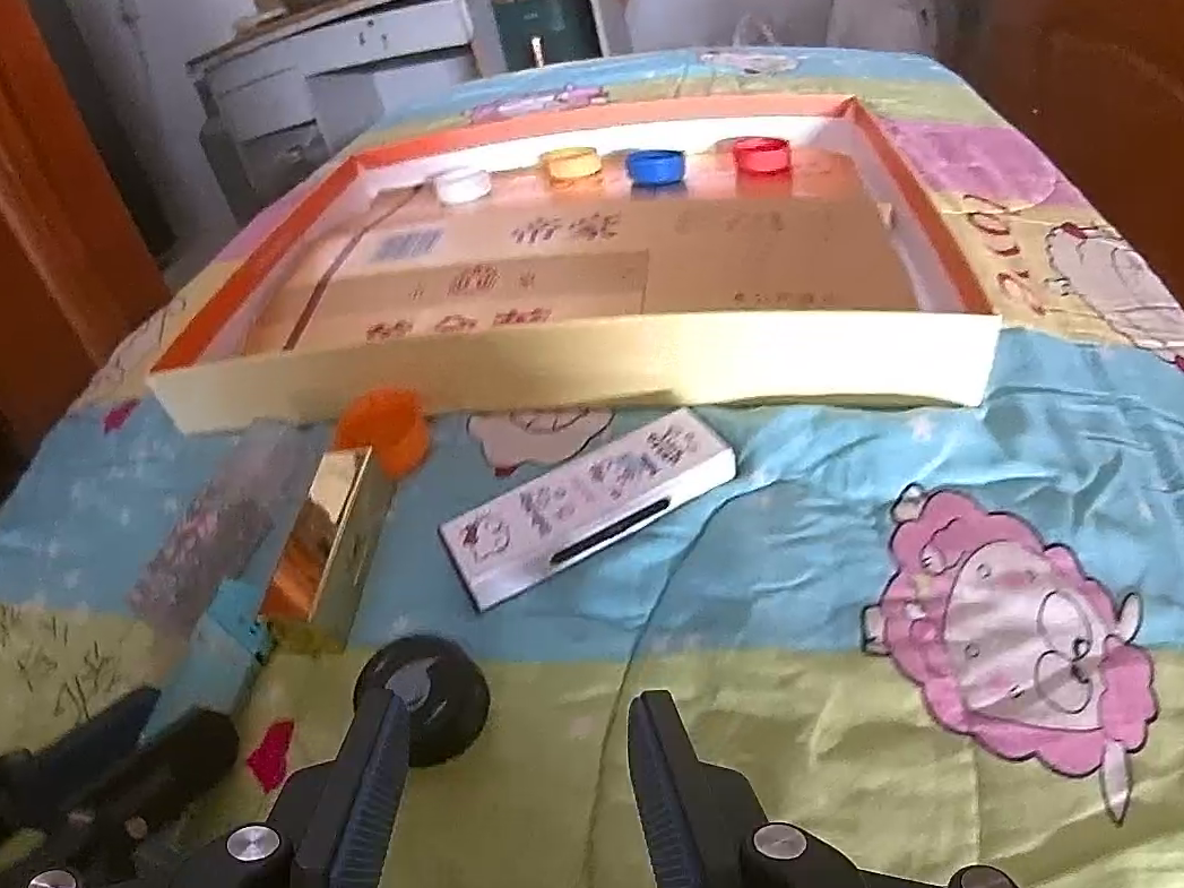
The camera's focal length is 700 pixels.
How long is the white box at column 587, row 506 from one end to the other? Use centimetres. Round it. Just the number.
8
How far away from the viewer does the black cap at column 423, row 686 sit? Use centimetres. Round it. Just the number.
15
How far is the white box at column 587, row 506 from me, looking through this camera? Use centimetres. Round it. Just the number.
18
